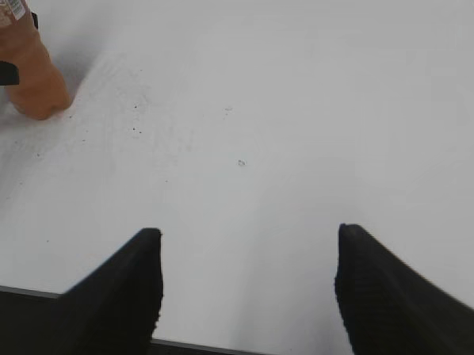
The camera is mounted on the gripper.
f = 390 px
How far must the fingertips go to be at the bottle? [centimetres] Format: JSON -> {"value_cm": 40.6}
